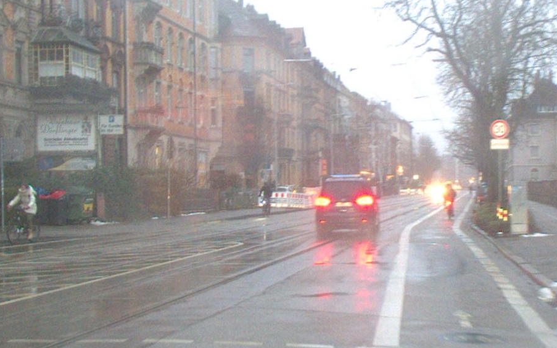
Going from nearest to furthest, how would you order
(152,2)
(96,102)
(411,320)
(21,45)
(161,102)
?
(411,320), (21,45), (96,102), (152,2), (161,102)

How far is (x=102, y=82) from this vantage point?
170ft

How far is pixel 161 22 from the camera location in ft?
225

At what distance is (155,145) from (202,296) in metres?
52.9

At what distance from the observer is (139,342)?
32.8ft

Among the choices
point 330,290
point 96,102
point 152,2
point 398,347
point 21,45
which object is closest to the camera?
point 398,347

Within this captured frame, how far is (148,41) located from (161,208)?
17634 millimetres

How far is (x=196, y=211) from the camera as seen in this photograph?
53823mm

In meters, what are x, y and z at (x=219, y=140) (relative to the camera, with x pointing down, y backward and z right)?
(-2.52, -80.19, -4.68)

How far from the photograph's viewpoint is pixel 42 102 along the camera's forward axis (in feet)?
161

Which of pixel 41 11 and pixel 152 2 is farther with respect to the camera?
pixel 152 2

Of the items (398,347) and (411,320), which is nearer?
(398,347)

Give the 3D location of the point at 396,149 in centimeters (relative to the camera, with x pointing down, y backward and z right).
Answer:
(-82, -3356, 401)

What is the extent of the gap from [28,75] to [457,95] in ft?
77.7

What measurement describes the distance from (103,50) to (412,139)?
93.8 ft

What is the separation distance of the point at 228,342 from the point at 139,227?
2905 cm

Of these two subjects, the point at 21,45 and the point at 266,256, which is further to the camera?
the point at 266,256

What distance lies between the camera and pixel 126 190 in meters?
43.6

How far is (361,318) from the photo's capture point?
458 inches

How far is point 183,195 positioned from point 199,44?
91.1ft

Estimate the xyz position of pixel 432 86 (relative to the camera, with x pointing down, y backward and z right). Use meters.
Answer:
(-2.82, -33.41, 5.18)

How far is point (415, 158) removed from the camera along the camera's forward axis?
33.6m

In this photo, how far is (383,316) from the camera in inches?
468
